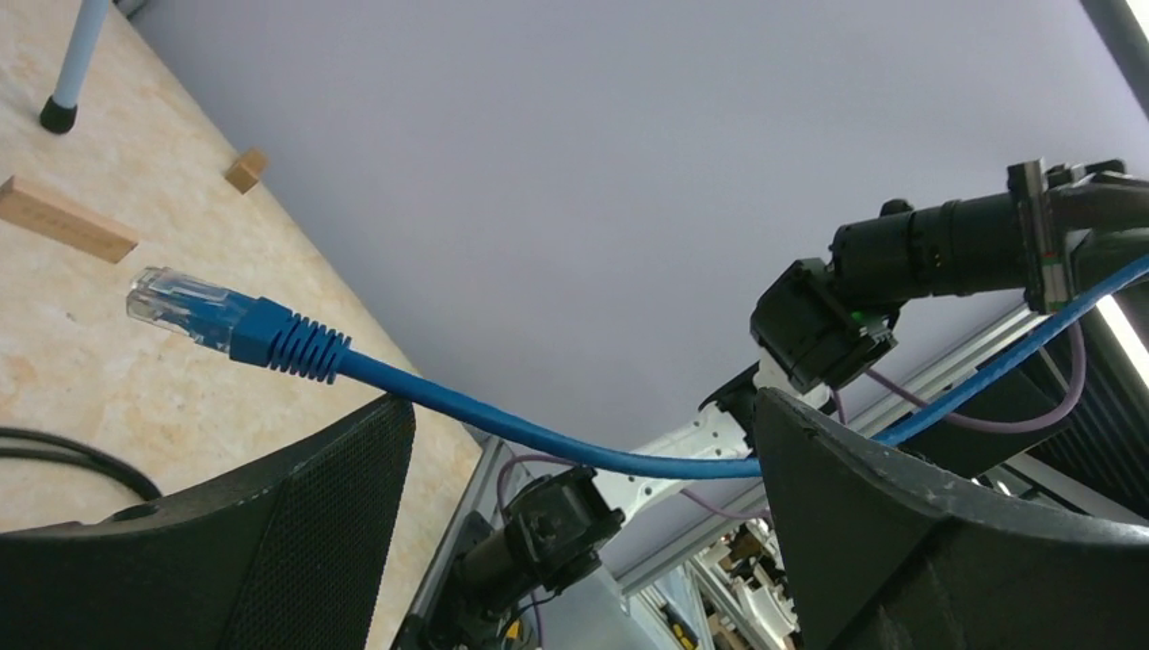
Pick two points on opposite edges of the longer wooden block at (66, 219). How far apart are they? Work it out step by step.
Physical size ≈ 3.0 cm
Opposite edges: (58, 242), (74, 200)
Size in the image = √((74 - 58)² + (242 - 200)²) = 45 px
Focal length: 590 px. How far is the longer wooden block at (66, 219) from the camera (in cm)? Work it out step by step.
Distance = focal length × physical size / size in the image = 590 × 3.0 / 45 = 39.3 cm
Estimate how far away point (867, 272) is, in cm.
37.8
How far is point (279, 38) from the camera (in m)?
0.744
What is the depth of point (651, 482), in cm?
52.6
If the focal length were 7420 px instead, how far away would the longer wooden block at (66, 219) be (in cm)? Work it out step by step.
Distance = focal length × physical size / size in the image = 7420 × 3.0 / 45 = 494.7 cm
